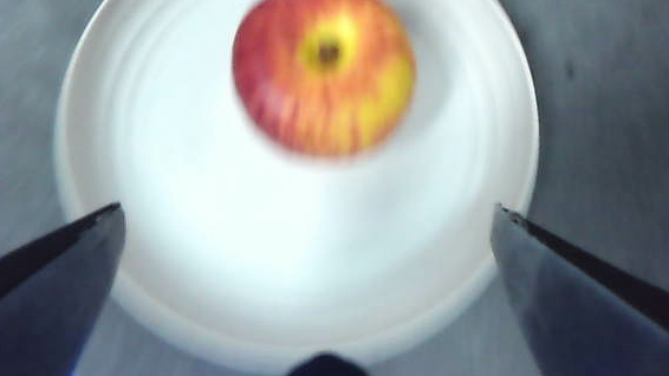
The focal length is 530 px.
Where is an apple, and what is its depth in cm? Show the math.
Position in the image: (325, 66)
Endpoints: (233, 68), (414, 68)
Size in the image = 414 − 233 = 181 px
Actual size ≈ 6.5 cm
Depth = focal length × actual size / size in the image = 530 × 6.5 / 181 = 19.0 cm
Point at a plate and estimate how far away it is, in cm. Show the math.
Position in the image: (267, 258)
Endpoints: (56, 160), (535, 109)
Size in the image = √((535 − 56)² + (160 − 109)²) = 482 px
Actual size ≈ 20.6 cm
Depth = focal length × actual size / size in the image = 530 × 20.6 / 482 = 22.7 cm
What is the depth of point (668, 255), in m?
0.226
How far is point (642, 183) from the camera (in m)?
0.231
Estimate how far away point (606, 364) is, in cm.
6.7
